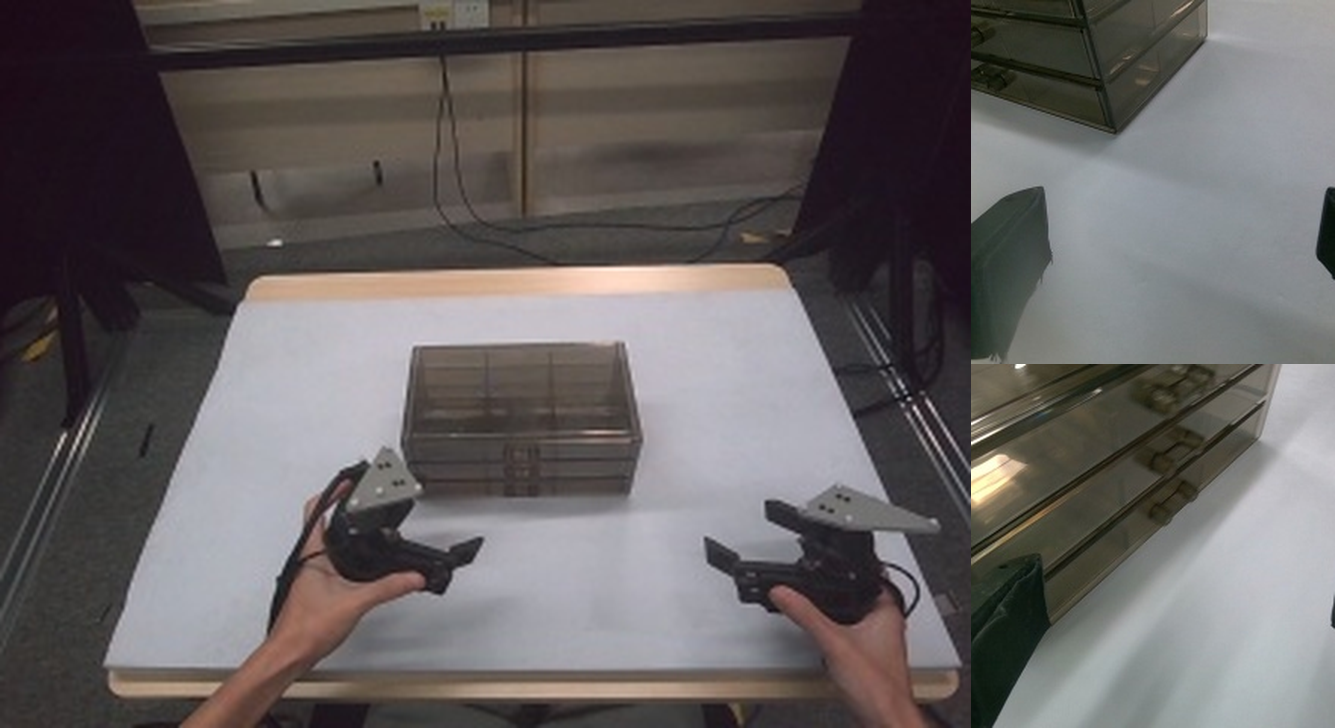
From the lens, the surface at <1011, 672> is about 77 mm away.
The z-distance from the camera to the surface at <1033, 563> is 90 mm.
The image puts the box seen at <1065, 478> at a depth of 124 mm.
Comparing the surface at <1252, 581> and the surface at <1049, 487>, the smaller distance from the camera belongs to the surface at <1049, 487>.
